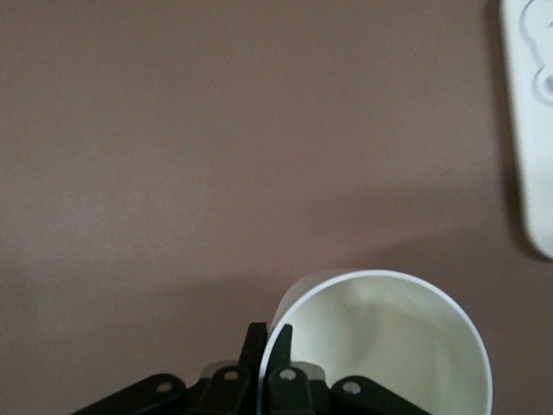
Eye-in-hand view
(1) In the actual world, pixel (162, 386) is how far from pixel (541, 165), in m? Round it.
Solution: 0.30 metres
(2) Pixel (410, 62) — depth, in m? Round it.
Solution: 0.29 metres
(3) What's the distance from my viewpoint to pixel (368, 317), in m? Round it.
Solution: 0.19 metres
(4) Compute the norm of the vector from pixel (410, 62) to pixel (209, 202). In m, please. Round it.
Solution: 0.18 metres
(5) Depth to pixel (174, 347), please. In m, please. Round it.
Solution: 0.29 metres
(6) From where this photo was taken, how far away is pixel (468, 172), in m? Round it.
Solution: 0.28 metres
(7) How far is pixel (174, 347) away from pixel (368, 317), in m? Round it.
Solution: 0.17 metres
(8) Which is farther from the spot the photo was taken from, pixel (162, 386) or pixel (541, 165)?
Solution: pixel (541, 165)
